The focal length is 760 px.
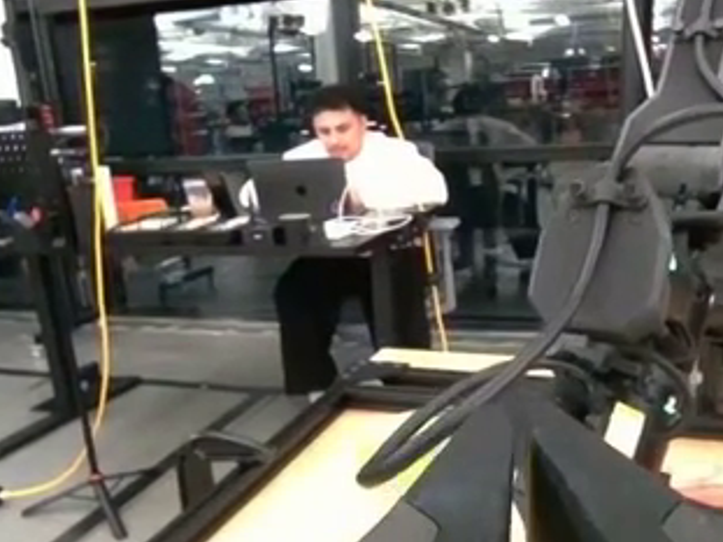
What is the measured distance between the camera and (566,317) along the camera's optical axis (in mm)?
328

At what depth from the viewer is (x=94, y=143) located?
2333 mm

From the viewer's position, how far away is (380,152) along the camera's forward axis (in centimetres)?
259.1

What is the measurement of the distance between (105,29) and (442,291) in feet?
7.33

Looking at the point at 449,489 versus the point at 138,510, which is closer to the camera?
the point at 449,489

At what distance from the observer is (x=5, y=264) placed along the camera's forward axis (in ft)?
9.71

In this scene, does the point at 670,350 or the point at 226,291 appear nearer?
the point at 670,350

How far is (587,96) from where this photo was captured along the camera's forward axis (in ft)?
11.01

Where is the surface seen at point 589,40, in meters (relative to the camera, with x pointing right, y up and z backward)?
(1.025, 1.030, -3.322)

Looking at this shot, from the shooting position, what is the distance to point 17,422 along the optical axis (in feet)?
10.05

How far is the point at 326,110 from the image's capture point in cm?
257.9

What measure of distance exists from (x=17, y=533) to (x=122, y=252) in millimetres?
863

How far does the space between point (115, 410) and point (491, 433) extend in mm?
3176

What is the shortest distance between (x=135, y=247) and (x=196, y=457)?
1.78 meters

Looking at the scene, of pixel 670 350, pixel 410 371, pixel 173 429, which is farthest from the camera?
pixel 173 429

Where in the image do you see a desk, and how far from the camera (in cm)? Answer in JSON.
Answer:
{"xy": [384, 233], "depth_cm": 224.4}

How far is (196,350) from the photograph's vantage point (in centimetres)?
365.6

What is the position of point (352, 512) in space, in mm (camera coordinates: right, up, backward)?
(-6, -180, -556)
